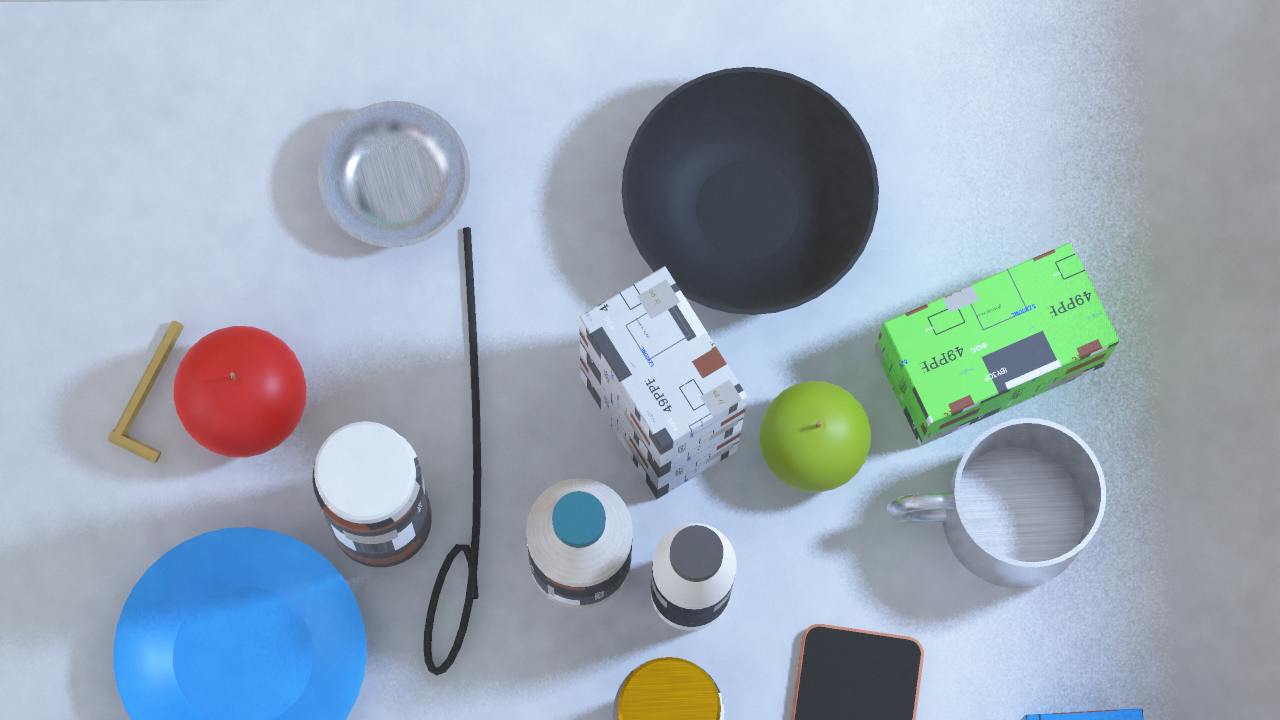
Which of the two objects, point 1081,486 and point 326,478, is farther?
point 1081,486

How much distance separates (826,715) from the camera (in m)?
2.010

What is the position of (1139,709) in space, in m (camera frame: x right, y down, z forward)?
(0.286, 0.200, 1.953)

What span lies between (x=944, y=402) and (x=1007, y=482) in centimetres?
8.6

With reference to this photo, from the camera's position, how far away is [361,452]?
1.894m

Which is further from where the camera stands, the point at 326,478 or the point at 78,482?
the point at 78,482

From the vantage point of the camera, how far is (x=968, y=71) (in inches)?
83.04

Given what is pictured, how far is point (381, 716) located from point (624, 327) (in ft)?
0.952

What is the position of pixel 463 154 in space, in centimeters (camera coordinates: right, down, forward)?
(-10.7, -12.5, 206.7)

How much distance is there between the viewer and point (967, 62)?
2111mm

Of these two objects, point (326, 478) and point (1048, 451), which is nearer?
point (326, 478)

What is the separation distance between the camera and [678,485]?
2.044 m

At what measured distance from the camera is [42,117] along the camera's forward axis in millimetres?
2096

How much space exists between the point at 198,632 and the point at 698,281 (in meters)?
0.365

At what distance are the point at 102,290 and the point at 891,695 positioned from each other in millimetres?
536

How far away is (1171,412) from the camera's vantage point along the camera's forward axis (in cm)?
206.2

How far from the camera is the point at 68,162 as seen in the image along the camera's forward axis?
2.090 meters
